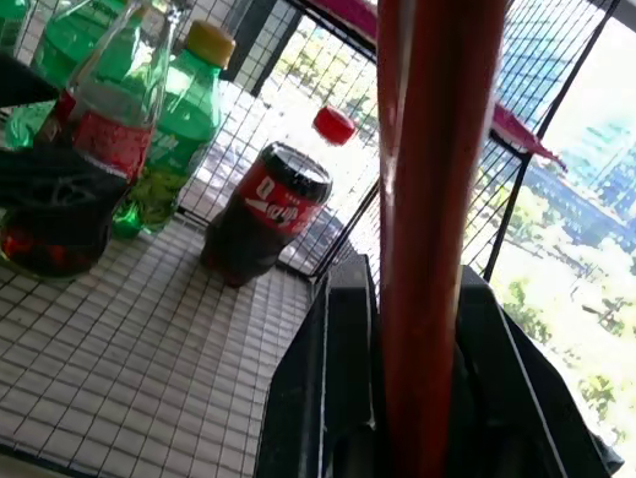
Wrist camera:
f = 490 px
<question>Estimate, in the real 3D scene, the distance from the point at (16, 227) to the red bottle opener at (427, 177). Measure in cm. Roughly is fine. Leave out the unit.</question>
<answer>27</answer>
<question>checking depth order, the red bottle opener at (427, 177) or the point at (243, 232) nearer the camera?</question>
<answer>red bottle opener at (427, 177)</answer>
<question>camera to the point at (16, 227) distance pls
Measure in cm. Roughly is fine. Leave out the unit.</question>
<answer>26</answer>
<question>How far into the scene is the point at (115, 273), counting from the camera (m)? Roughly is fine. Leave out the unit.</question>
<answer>0.33</answer>
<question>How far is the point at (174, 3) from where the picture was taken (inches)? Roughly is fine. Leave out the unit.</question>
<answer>10</answer>
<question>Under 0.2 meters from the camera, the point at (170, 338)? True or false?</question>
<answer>False.</answer>
